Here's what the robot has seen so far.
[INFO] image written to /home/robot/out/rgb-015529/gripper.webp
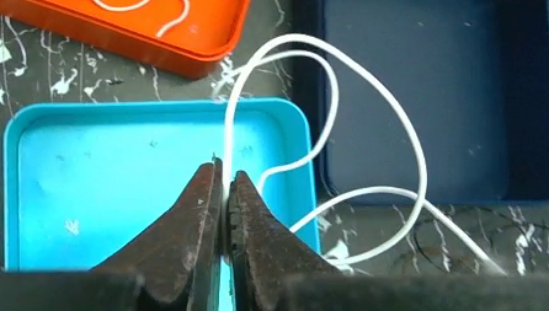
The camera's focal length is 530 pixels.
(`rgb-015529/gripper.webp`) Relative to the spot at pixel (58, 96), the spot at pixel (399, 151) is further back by three inches.
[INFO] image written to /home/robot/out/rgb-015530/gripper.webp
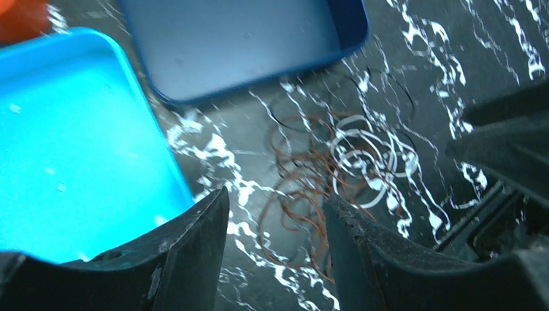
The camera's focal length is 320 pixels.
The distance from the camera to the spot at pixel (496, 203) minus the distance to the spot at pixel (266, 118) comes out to three inches.
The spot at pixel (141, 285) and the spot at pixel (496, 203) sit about seventeen inches from each other.
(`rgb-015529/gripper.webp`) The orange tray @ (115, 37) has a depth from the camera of thirteen inches.
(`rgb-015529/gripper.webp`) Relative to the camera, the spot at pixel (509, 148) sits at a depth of eighteen inches.
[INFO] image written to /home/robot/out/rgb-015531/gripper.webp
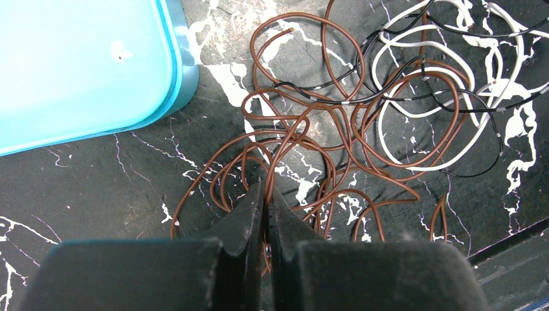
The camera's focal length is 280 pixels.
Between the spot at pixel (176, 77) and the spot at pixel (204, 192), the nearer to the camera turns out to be the spot at pixel (176, 77).
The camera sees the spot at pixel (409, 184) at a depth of seven inches.
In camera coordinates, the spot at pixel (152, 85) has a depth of four inches.
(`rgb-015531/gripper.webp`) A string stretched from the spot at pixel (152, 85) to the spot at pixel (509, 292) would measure eleven inches.
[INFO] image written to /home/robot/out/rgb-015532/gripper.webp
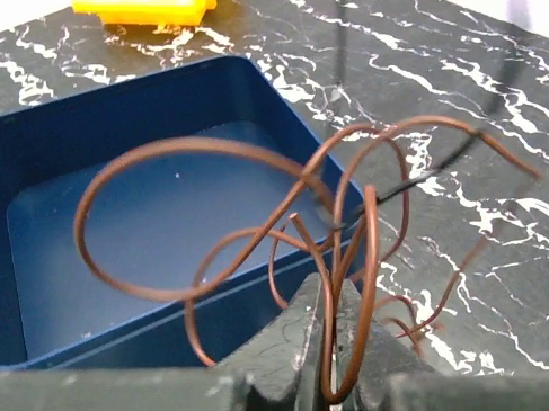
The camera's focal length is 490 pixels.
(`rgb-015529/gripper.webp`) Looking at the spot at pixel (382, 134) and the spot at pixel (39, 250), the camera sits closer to the spot at pixel (39, 250).
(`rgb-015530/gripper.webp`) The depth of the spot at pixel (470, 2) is fourteen inches.
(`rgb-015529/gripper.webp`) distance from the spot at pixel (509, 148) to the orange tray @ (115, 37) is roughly thirteen inches
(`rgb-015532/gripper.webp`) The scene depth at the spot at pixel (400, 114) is fifteen inches.
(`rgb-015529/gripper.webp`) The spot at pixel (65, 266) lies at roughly thirteen inches from the camera.
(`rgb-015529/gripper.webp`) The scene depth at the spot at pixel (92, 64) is fourteen inches.
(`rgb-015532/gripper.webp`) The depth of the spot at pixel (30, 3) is twenty-two inches.
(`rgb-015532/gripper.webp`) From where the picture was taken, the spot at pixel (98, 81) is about eighteen inches away.
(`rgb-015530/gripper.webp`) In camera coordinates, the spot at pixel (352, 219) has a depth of four inches.
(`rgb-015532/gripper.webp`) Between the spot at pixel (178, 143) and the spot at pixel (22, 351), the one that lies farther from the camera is the spot at pixel (178, 143).
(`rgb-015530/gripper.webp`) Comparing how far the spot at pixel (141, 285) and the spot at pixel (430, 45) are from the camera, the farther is the spot at pixel (430, 45).
